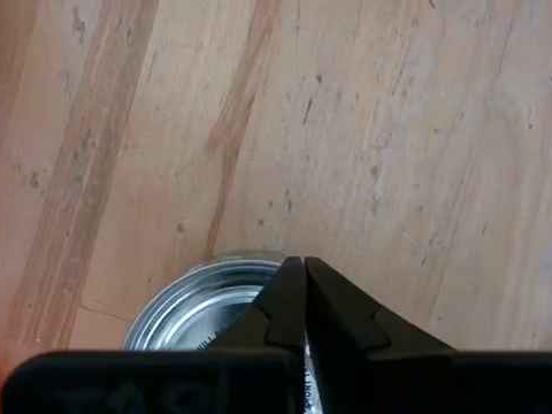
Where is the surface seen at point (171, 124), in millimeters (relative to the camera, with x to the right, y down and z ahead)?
(-41, -32, 146)

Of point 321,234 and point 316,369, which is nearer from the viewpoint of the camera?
point 316,369

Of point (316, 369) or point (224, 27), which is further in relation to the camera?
point (224, 27)

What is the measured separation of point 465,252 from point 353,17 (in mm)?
103

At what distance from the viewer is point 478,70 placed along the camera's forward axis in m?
0.151

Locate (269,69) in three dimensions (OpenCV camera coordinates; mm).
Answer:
(-3, -54, 147)

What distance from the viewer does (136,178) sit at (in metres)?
0.145

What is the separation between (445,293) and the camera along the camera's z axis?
14.9 cm

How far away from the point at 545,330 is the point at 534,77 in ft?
0.332

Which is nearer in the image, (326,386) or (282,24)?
(326,386)

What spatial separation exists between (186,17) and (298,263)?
110 mm

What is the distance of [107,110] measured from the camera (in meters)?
0.145

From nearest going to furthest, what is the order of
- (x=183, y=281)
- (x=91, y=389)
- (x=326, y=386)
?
(x=91, y=389)
(x=326, y=386)
(x=183, y=281)

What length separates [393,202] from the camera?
14.9 cm

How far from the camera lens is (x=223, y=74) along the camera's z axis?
14.7 centimetres

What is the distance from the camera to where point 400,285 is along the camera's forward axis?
14.9 centimetres

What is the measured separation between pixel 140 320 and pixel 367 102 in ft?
0.391

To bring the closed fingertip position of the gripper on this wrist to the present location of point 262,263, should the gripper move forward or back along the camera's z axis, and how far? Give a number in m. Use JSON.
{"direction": "forward", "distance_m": 0.022}

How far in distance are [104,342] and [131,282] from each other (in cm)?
2.6

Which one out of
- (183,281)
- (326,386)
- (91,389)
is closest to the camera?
(91,389)

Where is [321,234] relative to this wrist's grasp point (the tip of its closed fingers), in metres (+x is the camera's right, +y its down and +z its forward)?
(0.011, -0.008, 0.038)

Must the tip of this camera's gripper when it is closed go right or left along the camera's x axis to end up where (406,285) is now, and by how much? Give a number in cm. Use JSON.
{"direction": "right", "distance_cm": 4.4}

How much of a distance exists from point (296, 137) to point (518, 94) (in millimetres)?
91

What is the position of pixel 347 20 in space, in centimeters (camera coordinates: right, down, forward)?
(2.8, -7.4, 14.9)

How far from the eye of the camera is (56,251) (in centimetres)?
14.4

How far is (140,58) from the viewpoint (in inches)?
5.74

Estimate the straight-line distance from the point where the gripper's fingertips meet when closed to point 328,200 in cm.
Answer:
4.6
